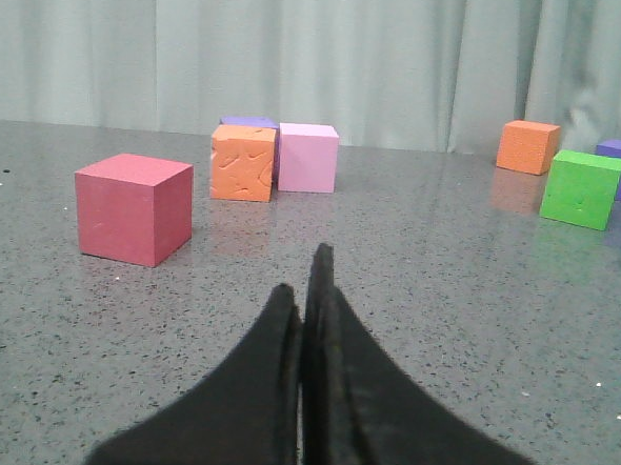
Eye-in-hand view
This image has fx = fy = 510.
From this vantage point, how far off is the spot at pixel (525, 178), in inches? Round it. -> 27 in
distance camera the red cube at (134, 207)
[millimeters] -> 351 mm
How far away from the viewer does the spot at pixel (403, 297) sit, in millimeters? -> 351 mm
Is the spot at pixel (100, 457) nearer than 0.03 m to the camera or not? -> no
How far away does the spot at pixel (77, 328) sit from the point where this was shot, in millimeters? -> 293 mm
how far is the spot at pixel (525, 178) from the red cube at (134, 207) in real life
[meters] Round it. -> 0.52 m
